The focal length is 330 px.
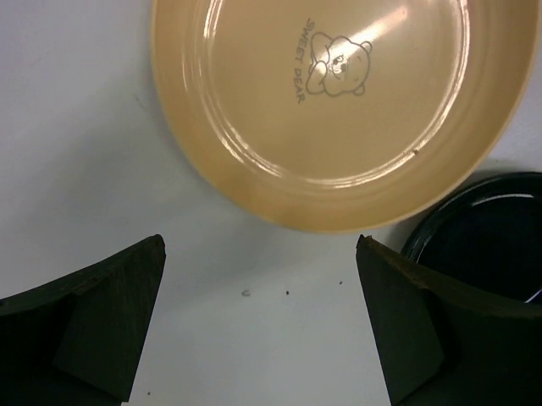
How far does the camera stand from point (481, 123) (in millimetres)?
192

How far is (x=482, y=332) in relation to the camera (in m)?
0.061

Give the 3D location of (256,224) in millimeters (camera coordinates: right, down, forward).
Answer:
(-13, 15, 231)

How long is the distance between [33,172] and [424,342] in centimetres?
24.1

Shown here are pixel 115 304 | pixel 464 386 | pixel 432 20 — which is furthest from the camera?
pixel 432 20

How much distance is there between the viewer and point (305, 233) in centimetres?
23.5

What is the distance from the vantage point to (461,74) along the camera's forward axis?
195 mm

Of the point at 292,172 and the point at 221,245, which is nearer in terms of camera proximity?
the point at 292,172

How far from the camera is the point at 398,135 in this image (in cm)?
20.8

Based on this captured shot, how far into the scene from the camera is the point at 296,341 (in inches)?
10.65

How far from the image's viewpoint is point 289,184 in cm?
21.3

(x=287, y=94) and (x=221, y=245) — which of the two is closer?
(x=287, y=94)

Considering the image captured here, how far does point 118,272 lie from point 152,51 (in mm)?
120

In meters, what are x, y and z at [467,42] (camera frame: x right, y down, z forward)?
(0.111, -0.092, 0.188)

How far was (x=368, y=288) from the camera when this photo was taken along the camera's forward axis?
5.20 inches

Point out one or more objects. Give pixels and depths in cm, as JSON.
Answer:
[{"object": "shinier black plate", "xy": [483, 228], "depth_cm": 23.0}, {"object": "glossy yellow-orange plate", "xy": [339, 110], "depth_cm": 20.1}]

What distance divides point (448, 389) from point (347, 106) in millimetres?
162

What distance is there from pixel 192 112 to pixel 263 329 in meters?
0.174
